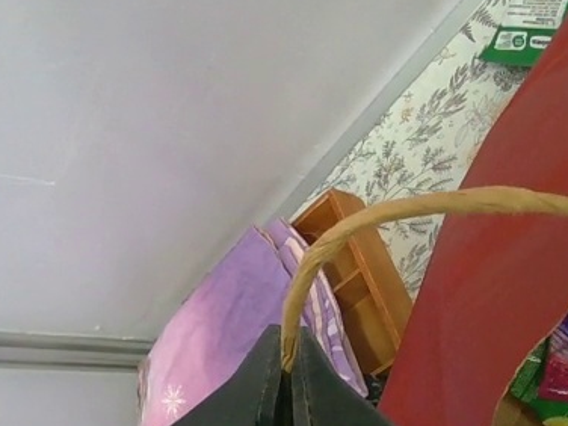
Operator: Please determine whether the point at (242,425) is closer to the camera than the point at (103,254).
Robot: Yes
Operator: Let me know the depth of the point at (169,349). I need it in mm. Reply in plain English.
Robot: The depth of the point at (169,349) is 609mm.
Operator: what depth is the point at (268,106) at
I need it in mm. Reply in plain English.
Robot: The picture puts the point at (268,106) at a depth of 565mm.
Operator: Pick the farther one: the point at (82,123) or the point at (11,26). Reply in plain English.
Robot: Between the point at (82,123) and the point at (11,26), the greater distance from the camera belongs to the point at (82,123).
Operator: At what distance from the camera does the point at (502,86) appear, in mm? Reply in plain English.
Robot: The depth of the point at (502,86) is 494mm.
